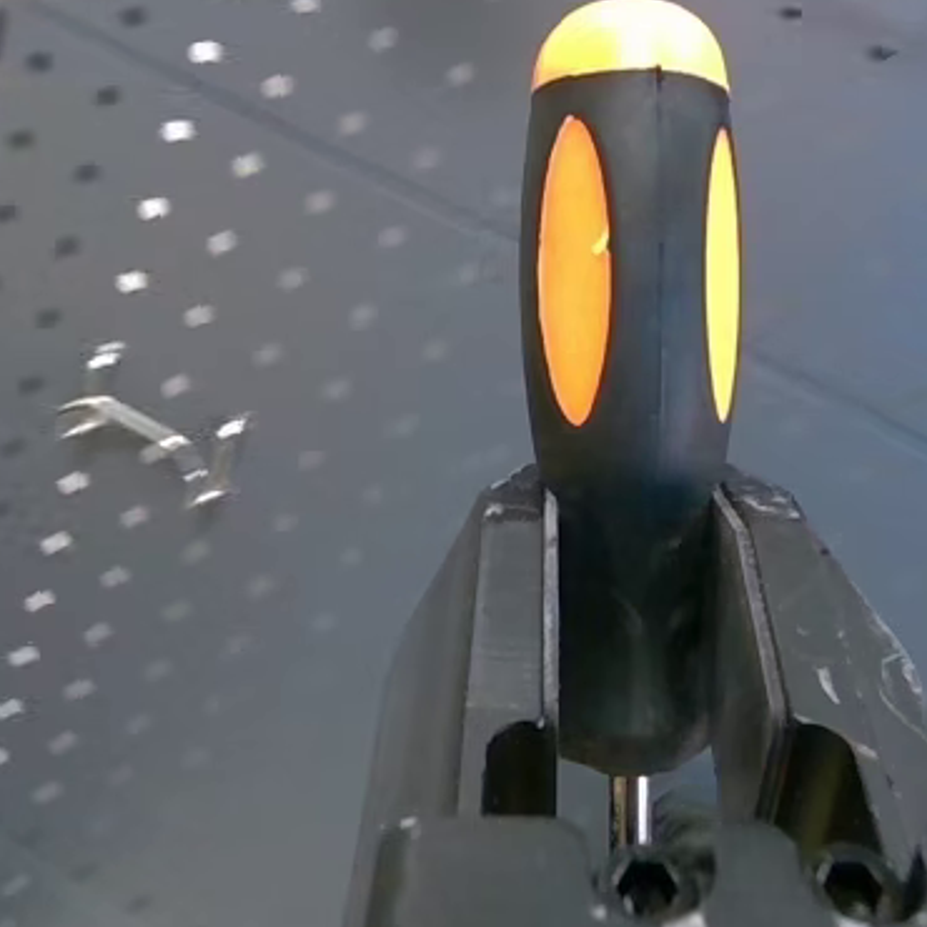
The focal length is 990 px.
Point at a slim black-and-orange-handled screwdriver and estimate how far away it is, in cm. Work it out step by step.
Pixel: (630, 191)
Edges: (527, 385), (735, 385)
Size in the image = 735 − 527 = 208 px
Actual size ≈ 2.4 cm
Depth = focal length × actual size / size in the image = 990 × 2.4 / 208 = 11.4 cm
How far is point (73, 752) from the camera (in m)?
0.35
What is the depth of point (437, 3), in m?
0.26
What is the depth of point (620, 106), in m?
0.11
